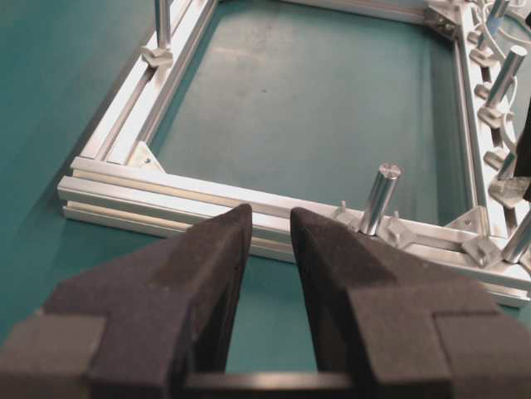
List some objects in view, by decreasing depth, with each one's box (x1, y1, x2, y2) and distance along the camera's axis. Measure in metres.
1. silver metal rod: [154, 0, 172, 50], 0.424 m
2. silver metal rod: [486, 46, 528, 107], 0.383 m
3. silver metal rod: [497, 152, 517, 180], 0.354 m
4. silver aluminum frame: [58, 0, 531, 308], 0.343 m
5. silver metal rod: [502, 211, 531, 264], 0.306 m
6. silver metal rod: [358, 163, 402, 235], 0.288 m

